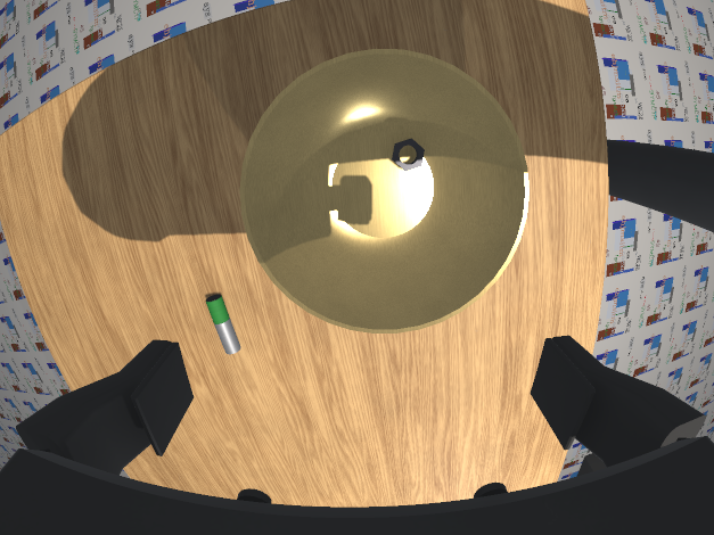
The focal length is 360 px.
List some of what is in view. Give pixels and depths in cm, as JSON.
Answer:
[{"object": "bowl", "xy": [377, 212], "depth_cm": 24.8}, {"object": "battery", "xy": [223, 323], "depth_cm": 27.1}, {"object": "nut", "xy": [415, 162], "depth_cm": 22.7}]

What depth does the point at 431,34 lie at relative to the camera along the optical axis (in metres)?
0.21

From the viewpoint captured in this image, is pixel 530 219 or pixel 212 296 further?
pixel 212 296

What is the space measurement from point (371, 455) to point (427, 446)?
59 millimetres

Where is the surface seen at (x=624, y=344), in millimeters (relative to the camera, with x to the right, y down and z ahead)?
(1138, 328, 1202)

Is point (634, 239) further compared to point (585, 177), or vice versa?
point (634, 239)

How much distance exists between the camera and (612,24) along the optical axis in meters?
0.78

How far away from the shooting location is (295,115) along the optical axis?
197mm

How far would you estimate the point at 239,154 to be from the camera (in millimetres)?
238

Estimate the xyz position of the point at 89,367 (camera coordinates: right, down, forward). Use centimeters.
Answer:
(-29.9, 11.2, 31.1)

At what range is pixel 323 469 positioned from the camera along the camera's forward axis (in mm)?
350

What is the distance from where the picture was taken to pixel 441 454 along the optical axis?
0.34 meters

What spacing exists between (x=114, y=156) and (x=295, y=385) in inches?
9.95

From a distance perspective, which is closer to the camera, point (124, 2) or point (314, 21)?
point (314, 21)

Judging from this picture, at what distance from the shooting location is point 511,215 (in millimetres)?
206

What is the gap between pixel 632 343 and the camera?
120.1 cm

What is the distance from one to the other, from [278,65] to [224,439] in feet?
1.18

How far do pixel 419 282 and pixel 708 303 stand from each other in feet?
6.28
